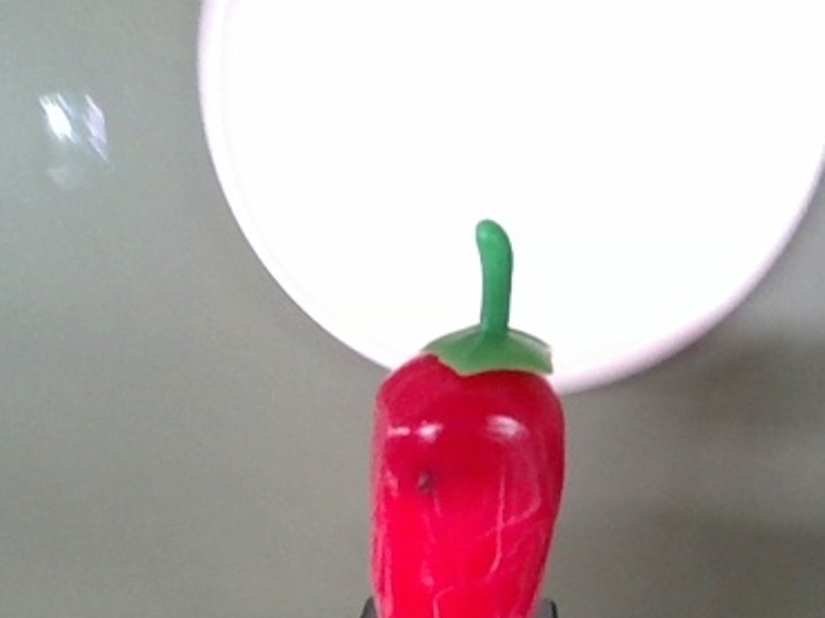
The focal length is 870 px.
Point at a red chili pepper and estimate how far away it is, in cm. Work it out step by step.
Pixel: (470, 430)
Opposite edges: (374, 532), (550, 532)
Size in pixels = 550 − 374 = 176 px
Actual size ≈ 2.5 cm
Depth = focal length × actual size ÷ size in pixels = 870 × 2.5 ÷ 176 = 12.4 cm
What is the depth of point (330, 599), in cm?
31.7
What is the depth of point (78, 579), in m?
0.342
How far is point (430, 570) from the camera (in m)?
0.121
